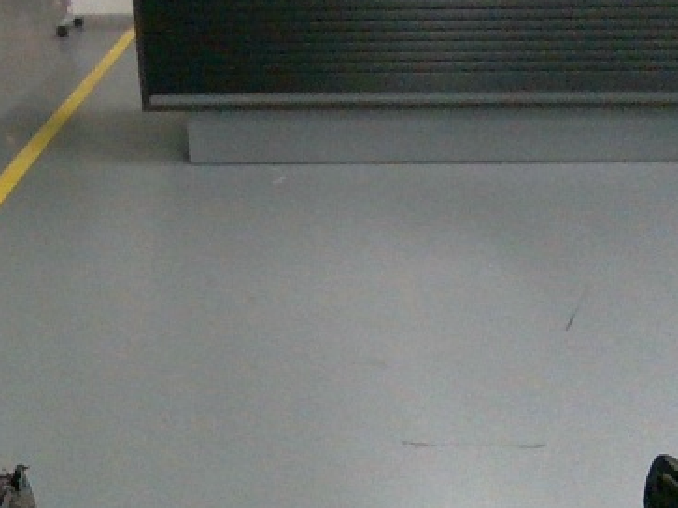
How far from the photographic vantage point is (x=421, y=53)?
1.724 metres

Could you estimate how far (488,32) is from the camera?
1.713 metres

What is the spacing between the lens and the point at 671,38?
68.47 inches

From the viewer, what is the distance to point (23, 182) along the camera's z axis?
5.690ft

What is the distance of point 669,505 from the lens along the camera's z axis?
3.75 inches

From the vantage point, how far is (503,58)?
1738 mm

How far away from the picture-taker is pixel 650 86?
178.1 centimetres

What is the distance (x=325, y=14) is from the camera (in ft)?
5.510
